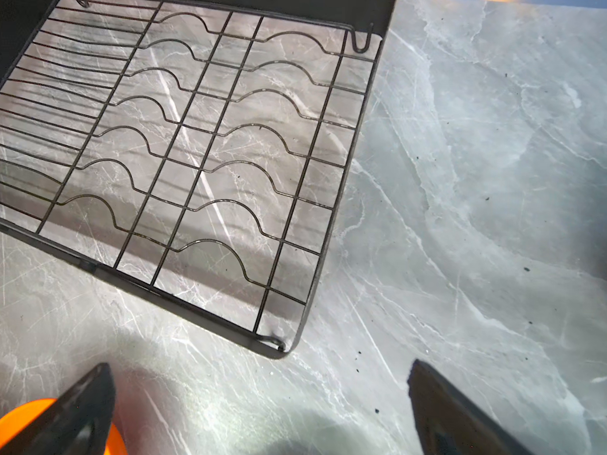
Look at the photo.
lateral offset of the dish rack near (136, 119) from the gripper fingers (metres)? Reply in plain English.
About 0.130 metres left, I think.

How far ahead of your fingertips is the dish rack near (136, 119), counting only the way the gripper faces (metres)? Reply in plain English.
Around 0.268 metres forward.

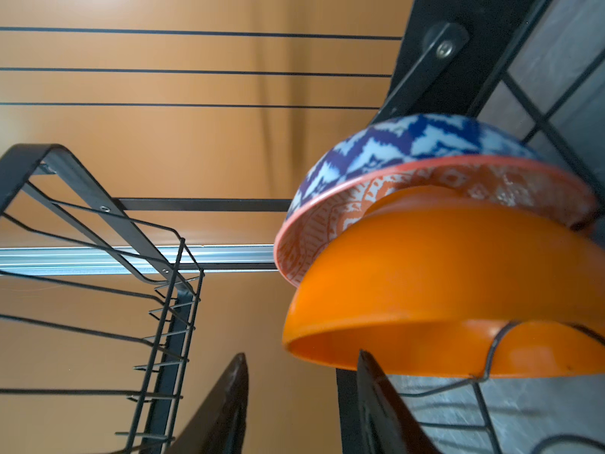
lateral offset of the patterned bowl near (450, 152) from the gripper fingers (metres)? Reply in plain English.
About 0.043 metres right, I think.

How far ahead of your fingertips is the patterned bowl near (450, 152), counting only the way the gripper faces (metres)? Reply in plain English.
Around 0.010 metres forward.

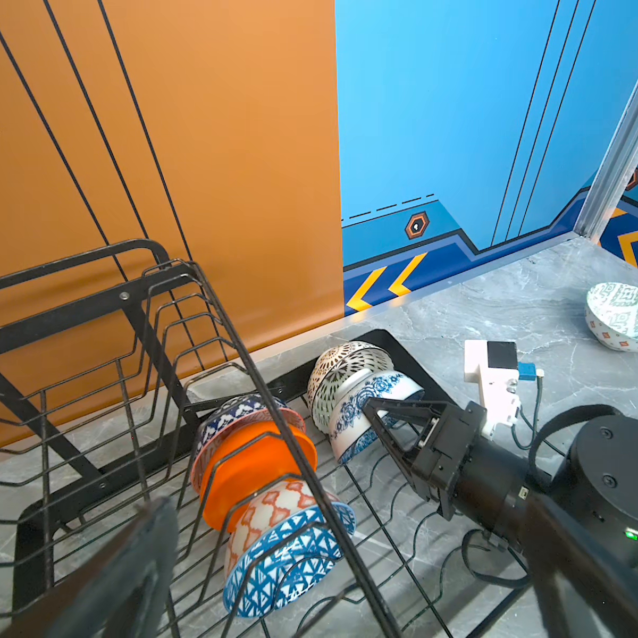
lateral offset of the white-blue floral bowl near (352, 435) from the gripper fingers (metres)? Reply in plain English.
About 0.003 metres right, I think.

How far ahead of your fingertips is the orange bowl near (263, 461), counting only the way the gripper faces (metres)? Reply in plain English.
Around 0.172 metres forward.

